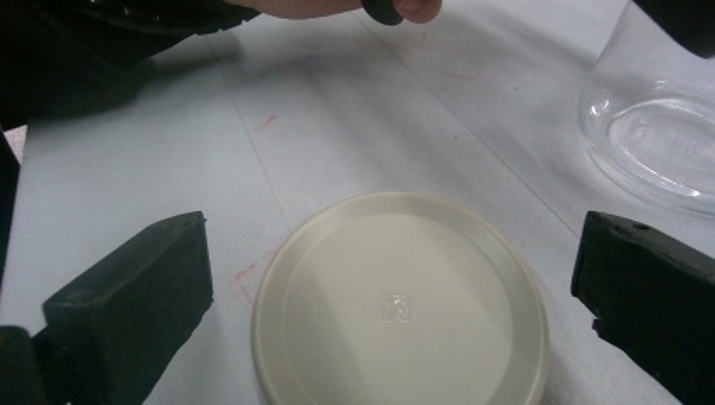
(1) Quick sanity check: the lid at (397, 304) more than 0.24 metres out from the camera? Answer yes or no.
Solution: no
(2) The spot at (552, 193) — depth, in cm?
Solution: 14.3
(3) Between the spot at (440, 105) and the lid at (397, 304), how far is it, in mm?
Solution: 111
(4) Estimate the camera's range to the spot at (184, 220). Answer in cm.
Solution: 7.9
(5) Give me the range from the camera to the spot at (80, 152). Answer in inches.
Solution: 7.0
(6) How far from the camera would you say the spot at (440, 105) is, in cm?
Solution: 17.9
